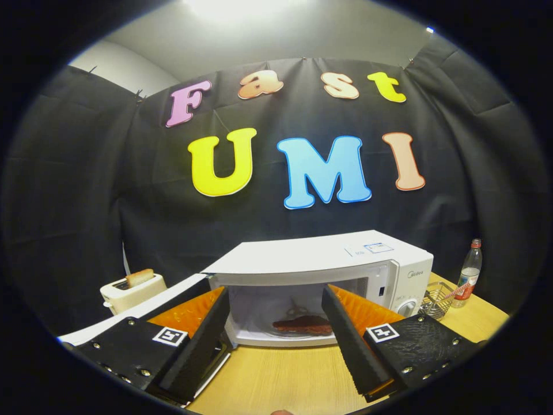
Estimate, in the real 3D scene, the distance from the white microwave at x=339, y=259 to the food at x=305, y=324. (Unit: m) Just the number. 0.187
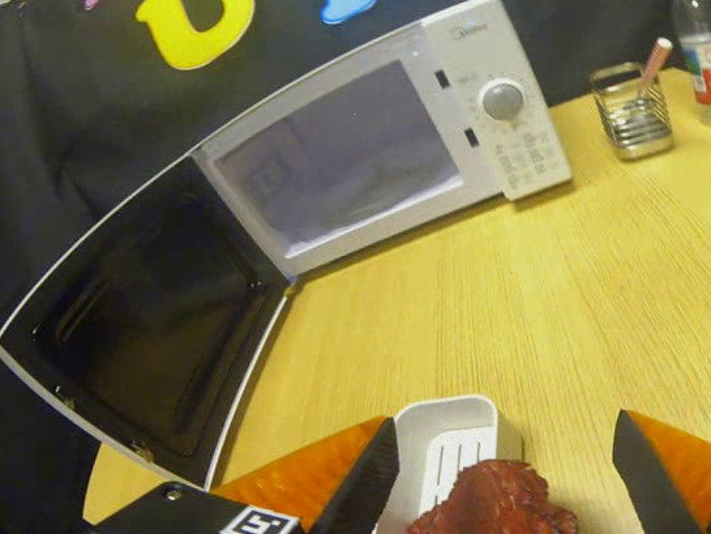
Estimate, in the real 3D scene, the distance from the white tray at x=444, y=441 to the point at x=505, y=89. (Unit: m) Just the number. 0.331
